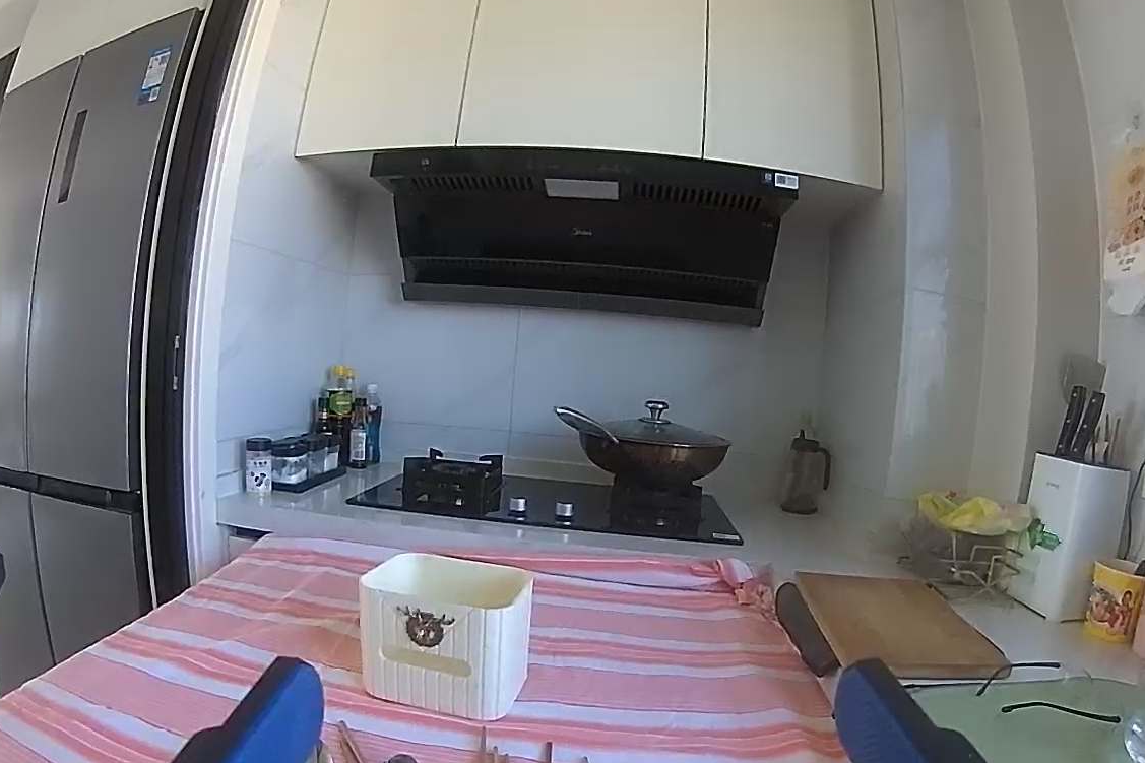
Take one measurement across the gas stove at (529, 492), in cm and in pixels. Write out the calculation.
Physical size ≈ 70.0 cm
Endpoints: (394, 477), (725, 515)
Size in pixels = √((725 − 394)² + (515 − 477)²) = 333 px
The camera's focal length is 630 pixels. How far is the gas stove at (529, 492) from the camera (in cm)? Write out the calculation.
Distance = focal length × physical size ÷ size in pixels = 630 × 70.0 ÷ 333 = 132.4 cm
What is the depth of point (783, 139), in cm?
107.5
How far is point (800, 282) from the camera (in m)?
1.475
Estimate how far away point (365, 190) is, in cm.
147.5
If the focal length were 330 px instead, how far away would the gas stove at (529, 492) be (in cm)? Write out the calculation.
Distance = focal length × physical size ÷ size in pixels = 330 × 70.0 ÷ 333 = 69.4 cm
